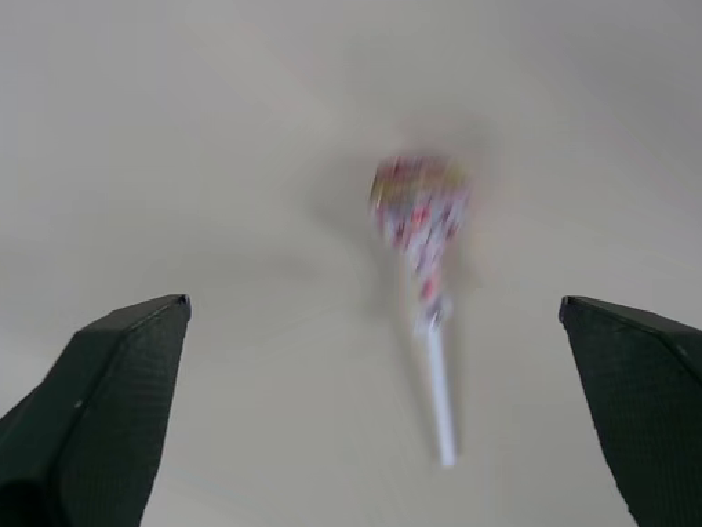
How far away from the viewer does pixel x=473, y=262 sit? Report lengths in cm. No need to be exact. Spell it out.
Answer: Sixteen centimetres.
Please tell me the depth of pixel x=173, y=300 as seen from the camera. Report lengths in cm. No need to be exact. Spell it out.
Answer: Nine centimetres.
Which is nearer in depth, pixel x=311, y=239 or pixel x=684, y=458?
Answer: Pixel x=684, y=458.
Depth to pixel x=126, y=501, please. Report lengths in cm. No need to be exact. Spell it out.
Answer: Seven centimetres.
How far away from the viewer does pixel x=625, y=319 sit? Report lengths in cm. No need to be exact. Spell it out.
Answer: Eight centimetres.
Guess how far pixel x=686, y=426 is from the lens. Report lengths in cm. No need to be exact. Spell it out.
Answer: Seven centimetres.
Give the 3D distance separating pixel x=311, y=239 and pixel x=173, y=300. Report lengths in cm. No need to be exact. Spell it out.
Answer: Seven centimetres.
Between pixel x=684, y=458 and pixel x=473, y=262, what's the distance? Report lengths in cm. No need to be exact. Spell it out.
Answer: Nine centimetres.
